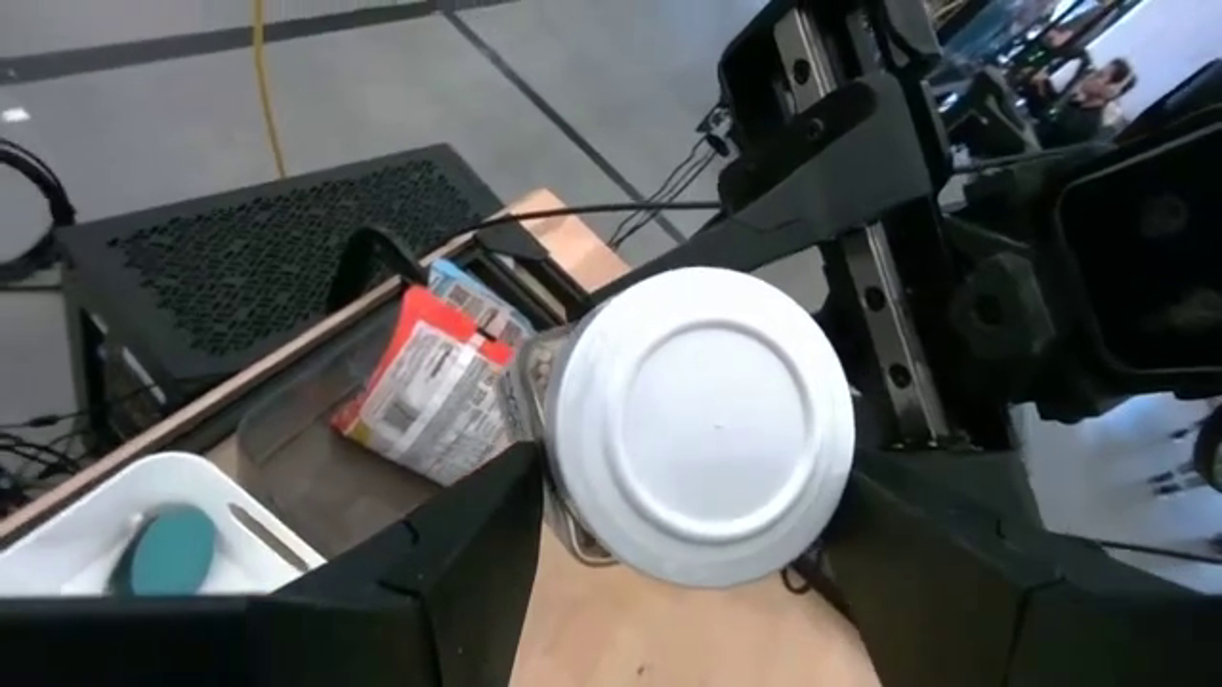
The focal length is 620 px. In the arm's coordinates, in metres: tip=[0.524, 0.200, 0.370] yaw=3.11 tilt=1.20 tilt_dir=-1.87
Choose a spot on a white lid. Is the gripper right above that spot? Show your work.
White lid: pixel (705, 424)
Spot straight below the gripper: (673, 457)
Error right in the image ~ -0.011 m, after correcting for the viewing angle (in raw pixels, the point is right of the landing spot)
Error up in the image ~ -0.009 m, after correcting for the viewing angle (in raw pixels, the point is above the landing spot)
Image right, in the arm's axes = (cos(yaw), sin(yaw)) = (cos(3.11), sin(3.11)) = (-1.000, 0.032)
Image up, in the arm's axes = (-sin(yaw), cos(yaw)) = (-0.032, -1.000)
Move = error right * image right + error up * image up = -0.011 * (-1.000, 0.032) + (-0.009) * (-0.032, -1.000) = (0.011, 0.009) m
New position = tip + move = (0.524, 0.200) + (0.011, 0.009) = (0.535, 0.209) m
Distance to move = sqrt(0.011**2 + 0.009**2) = 0.014 m
Lined up (within 0.02 m)? 0.014 < 0.02, so yes
